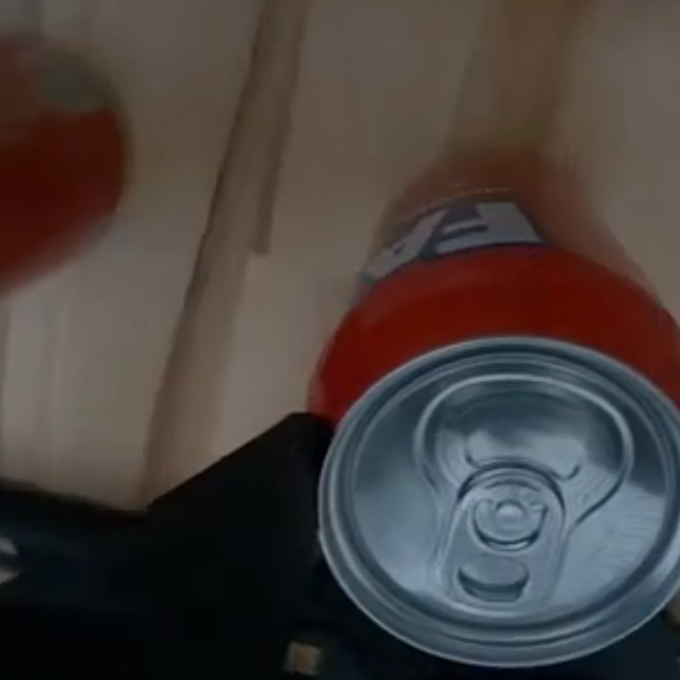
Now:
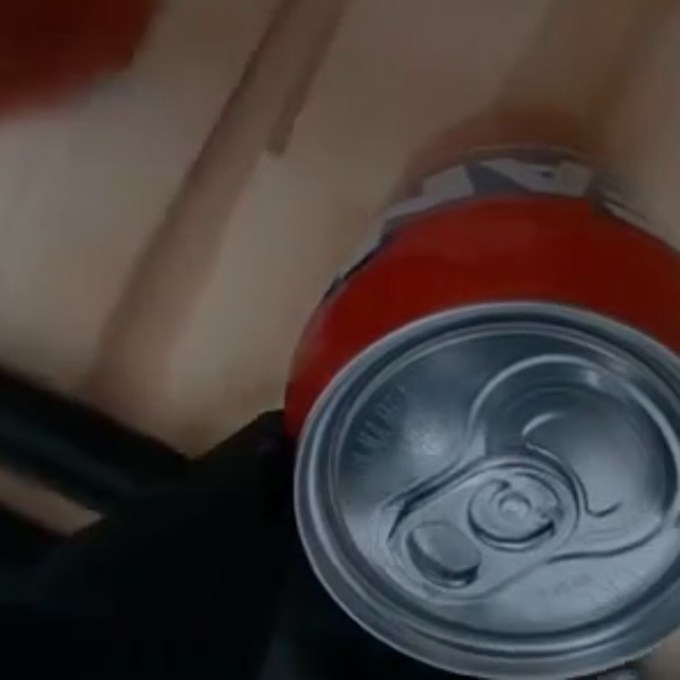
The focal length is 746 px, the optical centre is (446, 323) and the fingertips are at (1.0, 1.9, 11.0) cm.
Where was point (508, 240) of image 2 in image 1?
[454, 291]
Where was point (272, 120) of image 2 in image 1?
[251, 225]
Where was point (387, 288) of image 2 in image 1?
[358, 352]
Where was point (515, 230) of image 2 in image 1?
[460, 282]
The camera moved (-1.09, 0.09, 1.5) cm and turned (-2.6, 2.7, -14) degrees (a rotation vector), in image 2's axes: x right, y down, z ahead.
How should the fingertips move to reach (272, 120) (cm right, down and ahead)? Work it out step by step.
In image 1: (251, 225)
Lens distortion: small
Without the rotation = (251, 225) rotated by (2.6, -2.7, 14) degrees = (246, 139)
Parallax in x = 246 − 272 = -26 px
Pixels from centre = 246 − 446 = -200 px
Depth = (focal length × move right − pixels from centre × move ahead) / parallax = (746 × (-1.09) − (-200) × 1.5) / (-26) = (-813.14 − (-300)) / (-26) = -513.14 / (-26) = 19.7 cm
Right of the camera = (x − centre x) × depth / focal length = (272 − 446) × 19.7 / 746 = -4.6 cm
Down from the camera = (y − centre y) × depth / focal length = (120 − 323) × 19.7 / 746 = -5.4 cm
From the fingertips = (right, down, depth) − fingertips = (-4.6, -5.4, 19.7) − (1.0, 1.9, 11.0) = (-5.6, -7.3, 8.7) cm
Would closing now pinch that exact spot? no
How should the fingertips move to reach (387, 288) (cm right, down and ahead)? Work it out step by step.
In image 1: (358, 352)
Lens distortion: small
Without the rotation = (358, 352) rotated by (2.6, -2.7, 14) degrees = (322, 292)
Parallax in x = 322 − 387 = -65 px
Pixels from centre = 322 − 446 = -124 px
Depth = (focal length × move right − pixels from centre × move ahead) / parallax = (746 × (-1.09) − (-124) × 1.5) / (-65) = (-813.14 − (-186)) / (-65) = -627.14 / (-65) = 9.6 cm
Right of the camera = (x − centre x) × depth / focal length = (387 − 446) × 9.6 / 746 = -0.8 cm
Down from the camera = (y − centre y) × depth / focal length = (288 − 323) × 9.6 / 746 = -0.5 cm
From the fingertips = (right, down, depth) − fingertips = (-0.8, -0.5, 9.6) − (1.0, 1.9, 11.0) = (-1.8, -2.4, -1.4) cm
Would closing now pinch that exact spot? no
